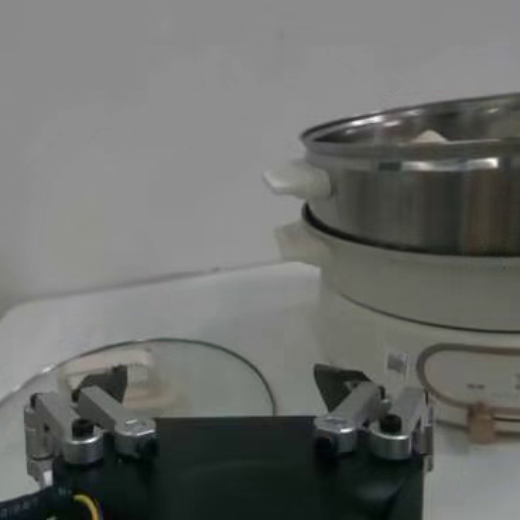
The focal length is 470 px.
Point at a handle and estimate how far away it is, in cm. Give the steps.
Pixel: (298, 180)
Edges: (264, 180), (329, 180)
Size in pixels = 329 - 264 = 65 px
Actual size ~ 5.3 cm
Depth = focal length * actual size / size in pixels = 470 * 5.3 / 65 = 38.3 cm
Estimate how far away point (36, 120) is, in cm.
64.5
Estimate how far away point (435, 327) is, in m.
0.33
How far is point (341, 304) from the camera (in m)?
0.39
